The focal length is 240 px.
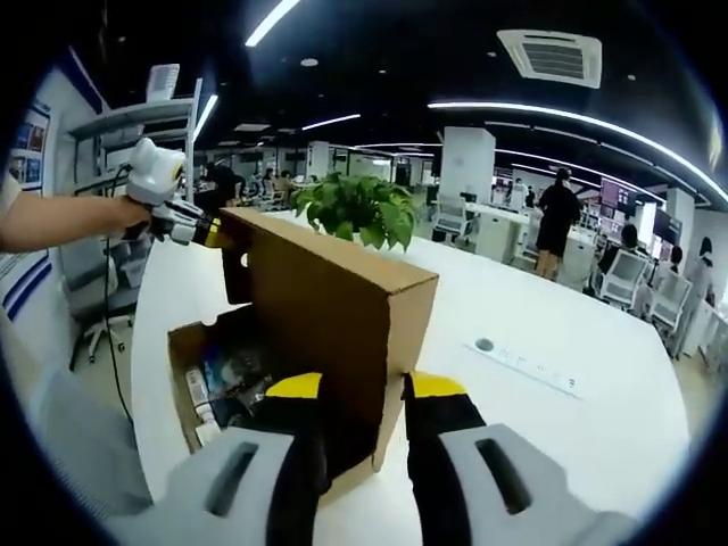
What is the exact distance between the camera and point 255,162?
5.477 m

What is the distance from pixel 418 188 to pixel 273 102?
385.8 cm

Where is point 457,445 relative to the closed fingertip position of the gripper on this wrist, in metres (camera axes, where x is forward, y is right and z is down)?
(-0.076, 0.016, -0.004)

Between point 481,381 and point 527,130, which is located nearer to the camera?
point 481,381

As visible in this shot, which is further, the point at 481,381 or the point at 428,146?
the point at 428,146

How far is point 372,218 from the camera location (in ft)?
2.054

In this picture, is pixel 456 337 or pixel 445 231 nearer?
pixel 456 337

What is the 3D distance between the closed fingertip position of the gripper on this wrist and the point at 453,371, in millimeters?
293

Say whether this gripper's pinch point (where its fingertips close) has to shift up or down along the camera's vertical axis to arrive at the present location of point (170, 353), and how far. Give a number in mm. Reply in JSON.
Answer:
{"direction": "down", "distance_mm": 57}

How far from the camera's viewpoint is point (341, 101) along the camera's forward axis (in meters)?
4.043

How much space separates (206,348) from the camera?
302 millimetres

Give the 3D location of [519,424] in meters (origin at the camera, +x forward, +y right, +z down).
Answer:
(0.238, 0.225, 0.227)

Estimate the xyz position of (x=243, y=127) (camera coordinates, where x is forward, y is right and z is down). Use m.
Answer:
(4.860, -3.132, -3.665)

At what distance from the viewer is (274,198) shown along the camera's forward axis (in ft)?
17.131

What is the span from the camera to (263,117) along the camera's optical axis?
460.7 cm

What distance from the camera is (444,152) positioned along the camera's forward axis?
5097mm

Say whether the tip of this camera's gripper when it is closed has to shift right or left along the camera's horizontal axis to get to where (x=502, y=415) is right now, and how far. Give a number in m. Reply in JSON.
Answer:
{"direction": "right", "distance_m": 0.191}

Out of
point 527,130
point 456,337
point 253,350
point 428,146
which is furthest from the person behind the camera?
point 428,146

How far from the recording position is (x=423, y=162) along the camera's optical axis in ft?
17.889

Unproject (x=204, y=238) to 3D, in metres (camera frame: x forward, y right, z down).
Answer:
(0.250, -0.201, -0.038)

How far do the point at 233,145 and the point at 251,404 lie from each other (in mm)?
6919

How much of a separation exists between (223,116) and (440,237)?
5.410 metres

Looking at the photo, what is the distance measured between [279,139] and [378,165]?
275.5 centimetres

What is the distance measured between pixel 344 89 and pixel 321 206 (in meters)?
4.179

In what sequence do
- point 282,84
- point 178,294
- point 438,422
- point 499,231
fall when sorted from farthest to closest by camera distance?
point 282,84 > point 499,231 > point 178,294 > point 438,422

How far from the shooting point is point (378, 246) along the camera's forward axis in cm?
66.5

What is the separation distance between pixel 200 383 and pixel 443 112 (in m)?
5.599
